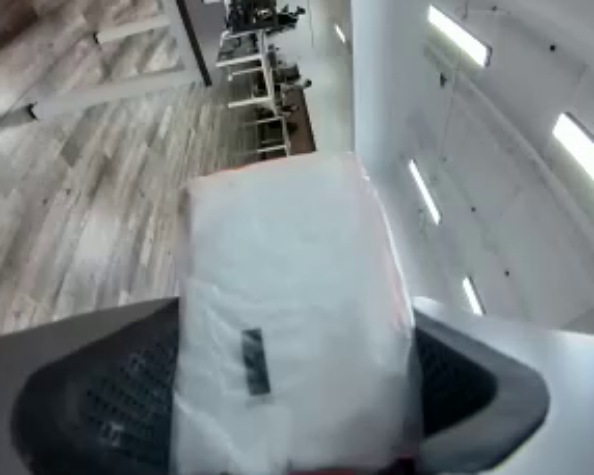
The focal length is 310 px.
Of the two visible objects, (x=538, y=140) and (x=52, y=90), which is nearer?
(x=52, y=90)

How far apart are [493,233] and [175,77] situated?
4.451 meters

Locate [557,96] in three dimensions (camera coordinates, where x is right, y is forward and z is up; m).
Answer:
(2.663, 2.427, 1.242)

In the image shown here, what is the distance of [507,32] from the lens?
272.2 centimetres

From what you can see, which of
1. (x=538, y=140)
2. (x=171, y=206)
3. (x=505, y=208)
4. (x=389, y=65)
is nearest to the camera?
(x=171, y=206)

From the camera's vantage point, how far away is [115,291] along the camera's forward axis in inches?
61.82

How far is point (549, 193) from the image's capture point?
2.917 m

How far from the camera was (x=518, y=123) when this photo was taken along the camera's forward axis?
10.236 ft

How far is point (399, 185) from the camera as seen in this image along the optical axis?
21.160 ft

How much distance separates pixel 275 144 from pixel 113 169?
5.114 meters

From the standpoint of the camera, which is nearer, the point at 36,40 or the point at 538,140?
the point at 36,40

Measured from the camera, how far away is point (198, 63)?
87.2 centimetres

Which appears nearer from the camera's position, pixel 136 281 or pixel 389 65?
pixel 136 281

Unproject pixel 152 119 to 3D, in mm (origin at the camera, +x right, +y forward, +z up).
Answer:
(-1053, 2020, 817)

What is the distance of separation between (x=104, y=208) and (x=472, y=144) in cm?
448.3

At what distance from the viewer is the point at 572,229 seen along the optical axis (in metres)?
2.721

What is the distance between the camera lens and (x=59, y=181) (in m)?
1.184

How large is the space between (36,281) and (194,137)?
6.956 feet

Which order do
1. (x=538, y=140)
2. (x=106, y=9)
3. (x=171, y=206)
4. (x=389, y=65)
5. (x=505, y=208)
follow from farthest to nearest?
(x=389, y=65) → (x=505, y=208) → (x=538, y=140) → (x=171, y=206) → (x=106, y=9)

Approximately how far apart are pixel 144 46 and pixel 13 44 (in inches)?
48.56

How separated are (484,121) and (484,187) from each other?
0.929 meters

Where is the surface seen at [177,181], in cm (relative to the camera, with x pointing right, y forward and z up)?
(-96.8, 241.7, 42.6)

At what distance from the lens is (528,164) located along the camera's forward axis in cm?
310.8
